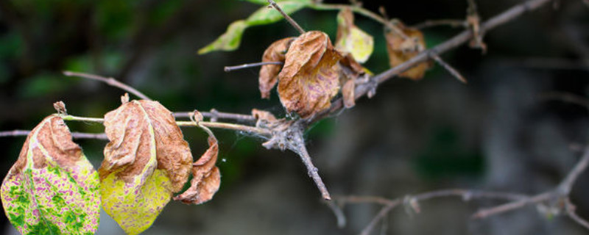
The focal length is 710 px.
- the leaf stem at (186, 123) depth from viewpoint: 23.2 centimeters
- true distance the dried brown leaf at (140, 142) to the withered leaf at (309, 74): 6.3 centimeters
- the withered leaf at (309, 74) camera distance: 24.5 centimeters
